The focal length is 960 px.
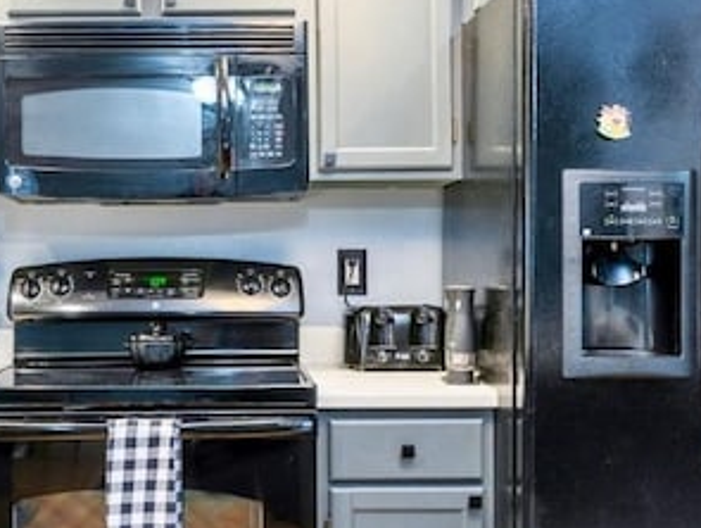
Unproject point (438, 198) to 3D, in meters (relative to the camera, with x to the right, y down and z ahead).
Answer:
(0.24, -0.18, 2.75)

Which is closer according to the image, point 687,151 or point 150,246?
point 687,151

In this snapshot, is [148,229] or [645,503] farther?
[148,229]

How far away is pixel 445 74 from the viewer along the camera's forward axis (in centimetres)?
248

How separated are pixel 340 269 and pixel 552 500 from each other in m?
0.97

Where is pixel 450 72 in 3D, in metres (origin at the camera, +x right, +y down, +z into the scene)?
(0.25, -0.49, 2.49)

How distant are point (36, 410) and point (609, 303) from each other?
48.2 inches

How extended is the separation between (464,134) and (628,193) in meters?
0.56

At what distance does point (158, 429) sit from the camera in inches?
79.0

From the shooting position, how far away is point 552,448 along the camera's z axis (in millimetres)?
1998

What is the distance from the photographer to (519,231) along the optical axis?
201 cm

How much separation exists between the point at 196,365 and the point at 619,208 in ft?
3.70

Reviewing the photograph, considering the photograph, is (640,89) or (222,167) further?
(222,167)

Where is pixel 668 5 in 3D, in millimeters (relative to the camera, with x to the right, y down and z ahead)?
(625, -513, 1998)

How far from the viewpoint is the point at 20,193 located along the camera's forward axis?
7.55ft

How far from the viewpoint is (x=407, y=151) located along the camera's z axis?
247 cm

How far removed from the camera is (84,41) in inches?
91.5

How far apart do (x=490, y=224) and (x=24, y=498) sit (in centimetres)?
120

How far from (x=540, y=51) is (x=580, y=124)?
0.55ft

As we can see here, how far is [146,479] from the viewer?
1982mm

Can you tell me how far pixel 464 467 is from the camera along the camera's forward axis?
218 cm
